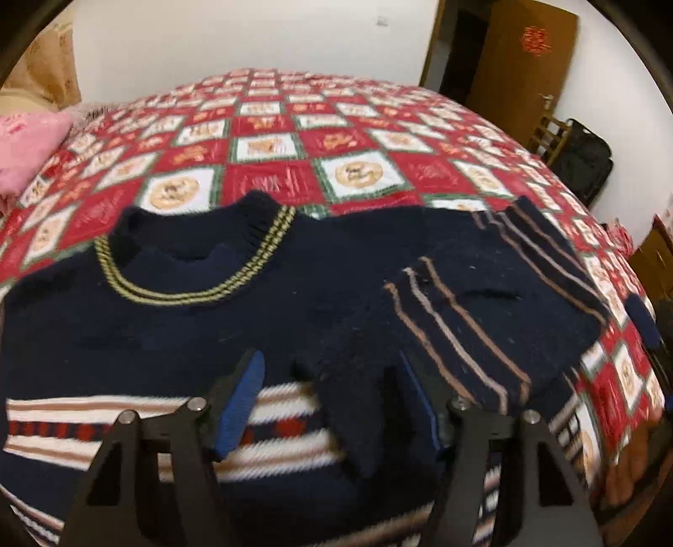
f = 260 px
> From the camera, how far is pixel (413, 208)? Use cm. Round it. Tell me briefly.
Relative to the camera, pixel (413, 208) sits at a depth of 20 cm.
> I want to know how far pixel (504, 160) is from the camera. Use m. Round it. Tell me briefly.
From where the picture was taken, pixel (504, 160) is about 0.40 m away.
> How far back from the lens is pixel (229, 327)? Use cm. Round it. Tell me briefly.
The estimated depth of pixel (229, 327) from the camera is 14 cm.
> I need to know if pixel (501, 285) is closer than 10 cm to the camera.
No.
